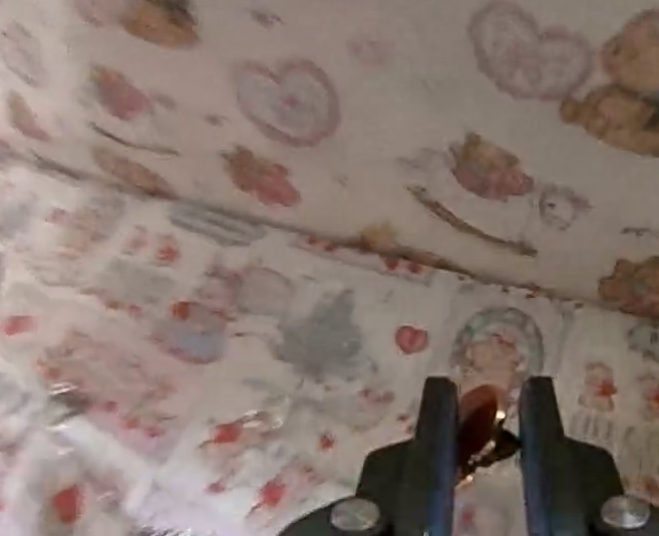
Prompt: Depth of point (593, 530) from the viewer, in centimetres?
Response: 7.1

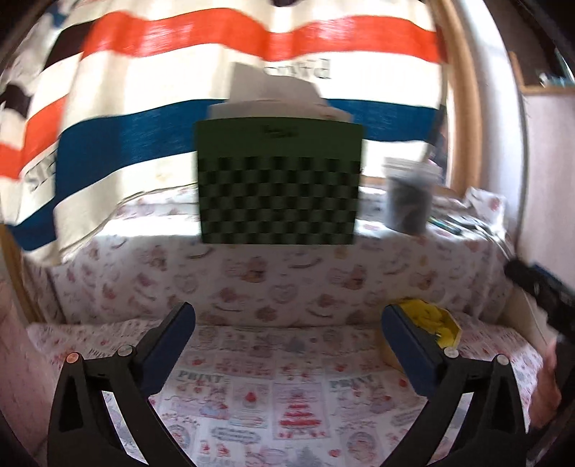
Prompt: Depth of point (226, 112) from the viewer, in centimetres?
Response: 19.5

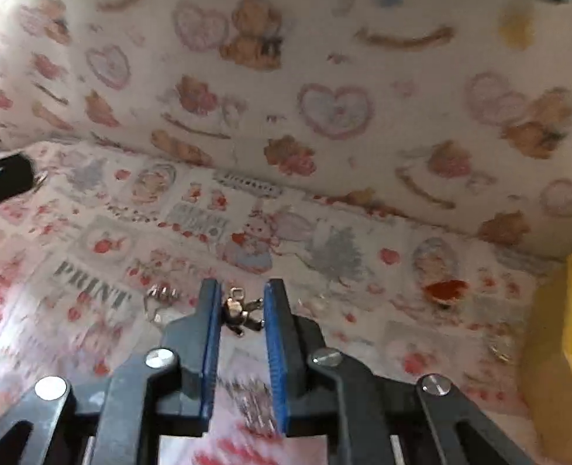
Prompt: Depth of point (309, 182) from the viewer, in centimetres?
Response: 20.2

